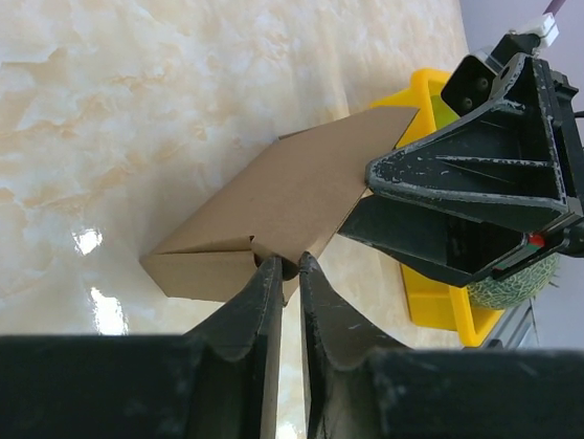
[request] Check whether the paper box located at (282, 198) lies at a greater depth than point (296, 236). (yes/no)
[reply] Yes.
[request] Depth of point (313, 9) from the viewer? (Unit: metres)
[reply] About 0.340 metres.
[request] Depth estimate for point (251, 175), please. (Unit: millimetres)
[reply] About 239 millimetres.
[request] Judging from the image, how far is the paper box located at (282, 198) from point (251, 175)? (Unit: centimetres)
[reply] About 5.9 centimetres.
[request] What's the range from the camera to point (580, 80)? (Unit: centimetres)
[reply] About 61.6 centimetres.
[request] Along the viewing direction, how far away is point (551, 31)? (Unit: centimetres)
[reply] About 25.0 centimetres.
